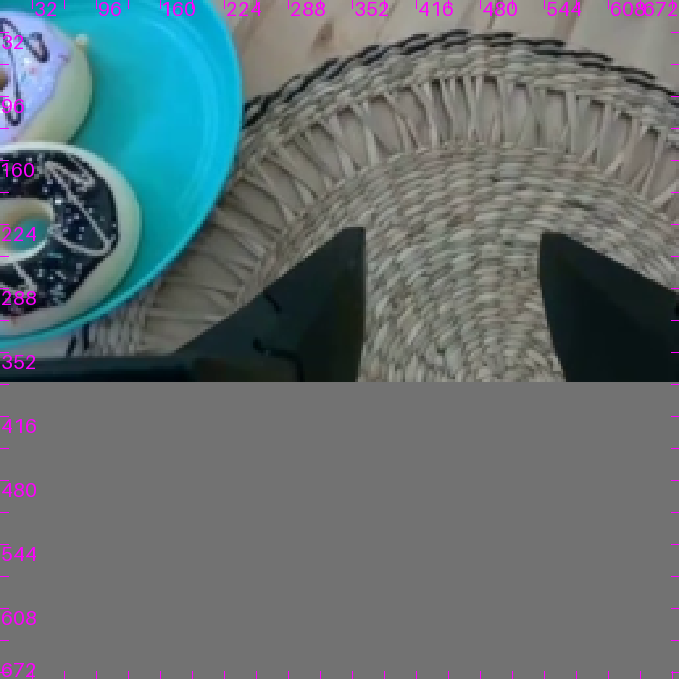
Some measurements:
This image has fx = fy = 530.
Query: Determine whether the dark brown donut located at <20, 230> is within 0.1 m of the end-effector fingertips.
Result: no
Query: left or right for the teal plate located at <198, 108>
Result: left
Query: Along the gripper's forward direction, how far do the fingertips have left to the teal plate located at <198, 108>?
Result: 0.167 m
